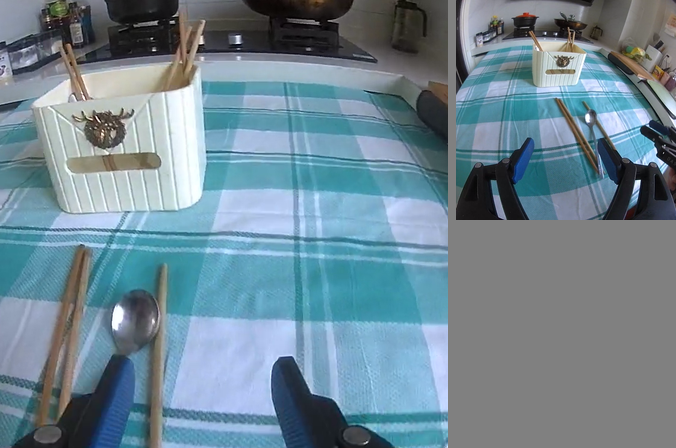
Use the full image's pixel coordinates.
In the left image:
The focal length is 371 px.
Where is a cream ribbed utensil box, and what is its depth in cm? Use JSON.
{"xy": [125, 146], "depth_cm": 32.7}
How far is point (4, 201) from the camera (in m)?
0.42
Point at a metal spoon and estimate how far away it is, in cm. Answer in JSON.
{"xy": [135, 322], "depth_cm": 25.4}
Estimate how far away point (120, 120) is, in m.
0.31
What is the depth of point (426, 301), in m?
0.26
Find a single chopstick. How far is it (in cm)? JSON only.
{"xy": [157, 415], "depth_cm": 21.1}
